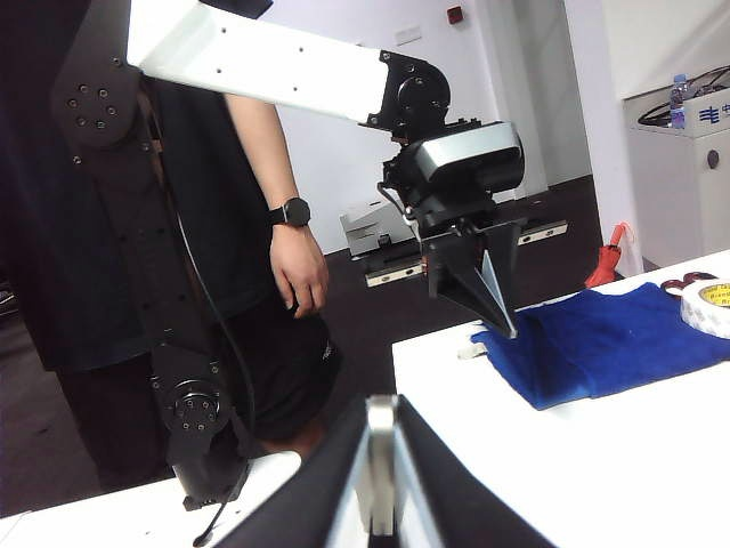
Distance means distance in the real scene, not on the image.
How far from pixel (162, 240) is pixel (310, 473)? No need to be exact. About 40 cm, straight-line.
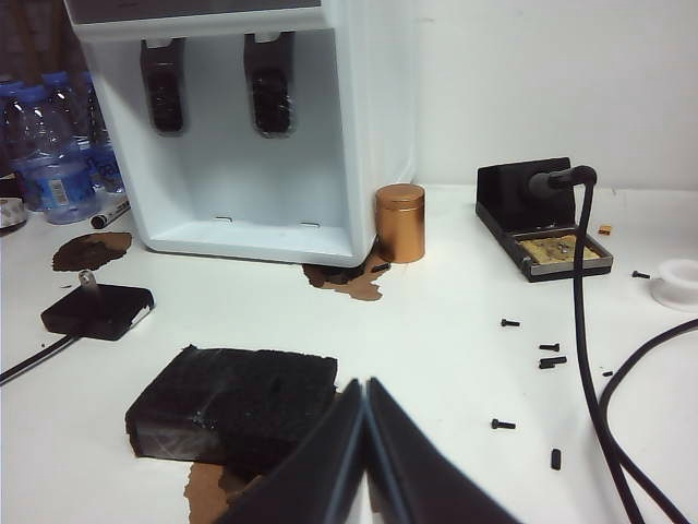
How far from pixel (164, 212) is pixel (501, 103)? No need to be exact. About 40 cm, straight-line.
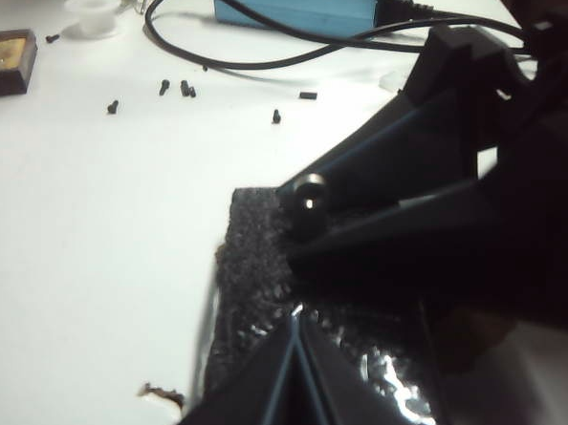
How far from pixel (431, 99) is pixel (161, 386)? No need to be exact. About 13 cm, straight-line.
